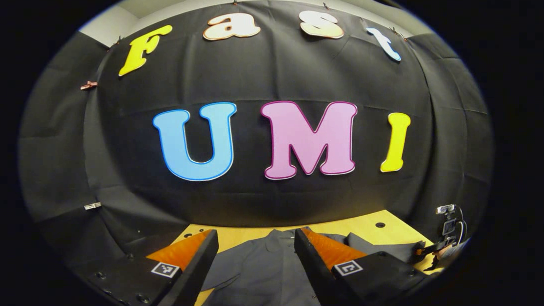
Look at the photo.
whether the spot at pixel (375,145) is farther from the viewer than the spot at pixel (192,84)
Write 1 for yes and 0 for no.

1

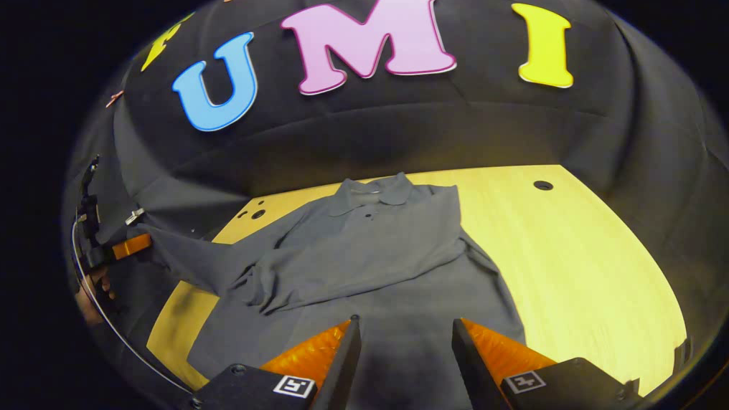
whether the spot at pixel (410,384) is farther from the viewer than the spot at pixel (396,117)
Write 1 for yes and 0 for no.

0

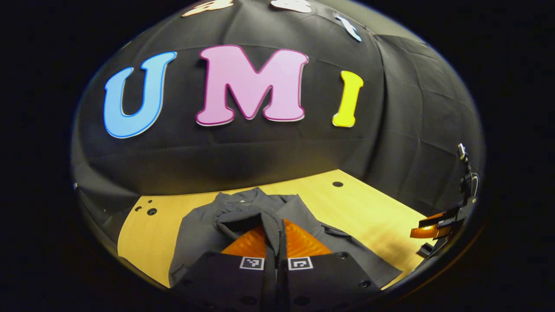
whether the spot at pixel (256,78) is farther from the viewer than the spot at pixel (370,131)
Write 1 for yes and 0 for no.

0

